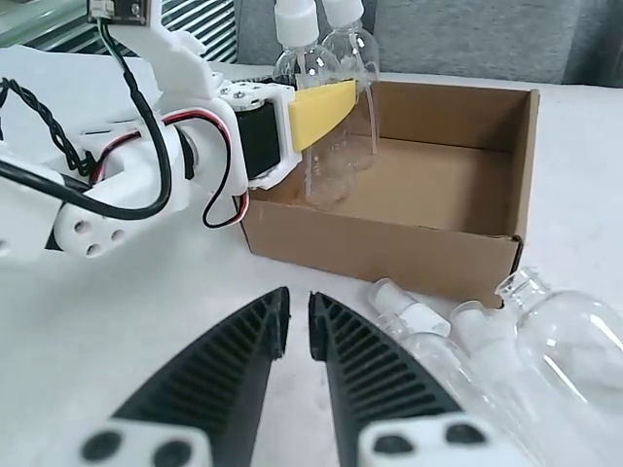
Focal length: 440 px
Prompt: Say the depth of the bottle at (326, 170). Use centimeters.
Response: roughly 30.7 centimeters

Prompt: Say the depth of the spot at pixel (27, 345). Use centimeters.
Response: roughly 24.2 centimeters

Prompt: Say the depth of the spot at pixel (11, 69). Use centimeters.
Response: roughly 52.4 centimeters

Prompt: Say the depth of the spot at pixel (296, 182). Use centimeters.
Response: roughly 31.3 centimeters

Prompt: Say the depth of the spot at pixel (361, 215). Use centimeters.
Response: roughly 29.3 centimeters

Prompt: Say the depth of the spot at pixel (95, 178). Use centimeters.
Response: roughly 16.8 centimeters

